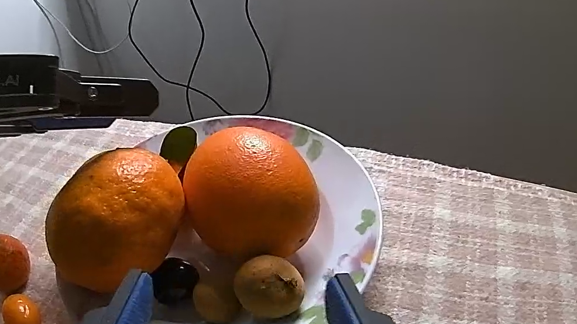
**Question:** Cropping away the upper part of the picture bit by bit, which of the tangerine located at (250, 188) or the small brown fruit located at (267, 283) is the last to remain?
a. the small brown fruit b. the tangerine
**Answer:** a

**Question:** If the arm must stay on the far side of the dark fruit located at (175, 281) from the small brown fruit located at (267, 283), which side of the dark fruit located at (175, 281) should it be on, left or right?
a. right b. left
**Answer:** b

**Question:** Sweeping your eyes across the image from right to left, which do you reach first, the dark fruit located at (175, 281) or the small brown fruit located at (267, 283)?
a. the small brown fruit b. the dark fruit
**Answer:** a

